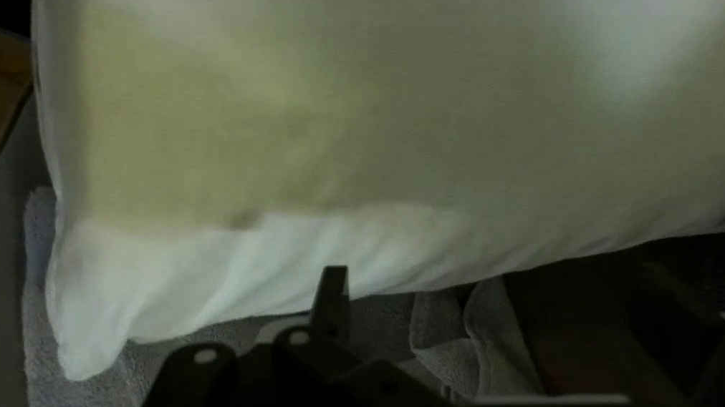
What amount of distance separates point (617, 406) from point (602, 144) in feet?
0.505

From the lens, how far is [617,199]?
23.5cm

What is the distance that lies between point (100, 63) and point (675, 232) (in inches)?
10.51

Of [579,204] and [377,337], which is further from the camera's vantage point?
[377,337]

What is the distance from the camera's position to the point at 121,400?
303 mm

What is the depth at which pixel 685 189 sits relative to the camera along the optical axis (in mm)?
238

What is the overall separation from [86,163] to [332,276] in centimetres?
11.2

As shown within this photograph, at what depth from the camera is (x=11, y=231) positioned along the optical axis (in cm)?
36.7

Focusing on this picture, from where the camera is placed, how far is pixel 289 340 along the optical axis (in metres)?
0.114

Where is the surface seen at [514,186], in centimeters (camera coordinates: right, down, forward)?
(6.7, -0.8, 22.7)

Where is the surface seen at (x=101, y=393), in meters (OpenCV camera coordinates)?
(-0.147, 0.108, 0.304)

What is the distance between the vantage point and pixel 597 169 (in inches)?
8.93

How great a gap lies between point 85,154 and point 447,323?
0.706ft

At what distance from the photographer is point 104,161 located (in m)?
0.199

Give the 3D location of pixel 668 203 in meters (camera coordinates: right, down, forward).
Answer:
(0.145, 0.000, 0.241)

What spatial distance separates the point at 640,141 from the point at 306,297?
16.2 cm

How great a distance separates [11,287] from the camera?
0.355 m

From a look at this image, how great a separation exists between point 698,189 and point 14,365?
1.347 feet

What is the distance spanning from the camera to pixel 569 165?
0.737ft
